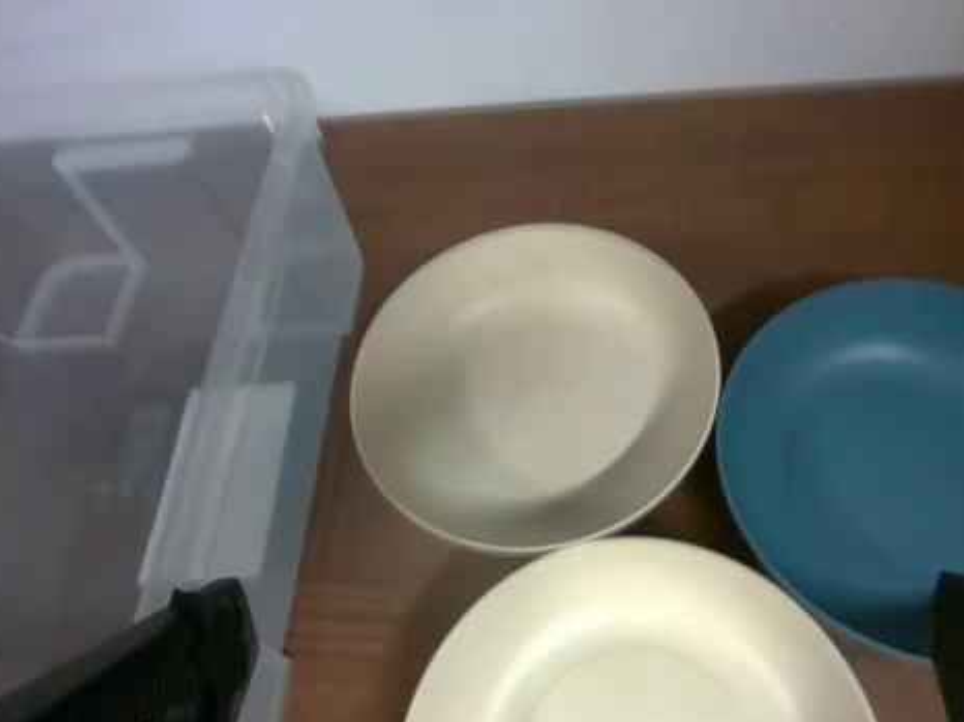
The along-axis distance from the fingertips to the white bowl at (536,371) works out to 31.2 cm.
Centering the tool tip on the white bowl at (536,371) calls for a sideways translation of 2.6 cm to the left.
